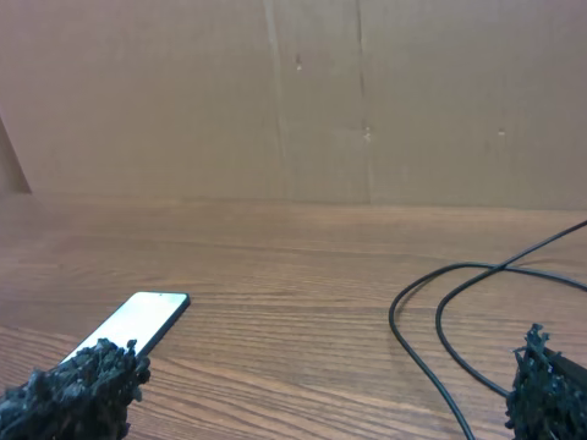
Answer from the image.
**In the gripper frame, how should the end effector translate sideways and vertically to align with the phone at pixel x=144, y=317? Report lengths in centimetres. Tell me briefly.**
It's 19.8 centimetres to the left and 20.2 centimetres down.

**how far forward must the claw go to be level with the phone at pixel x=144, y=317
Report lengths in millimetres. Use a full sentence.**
The axial distance from the jaws to the phone at pixel x=144, y=317 is 269 millimetres.

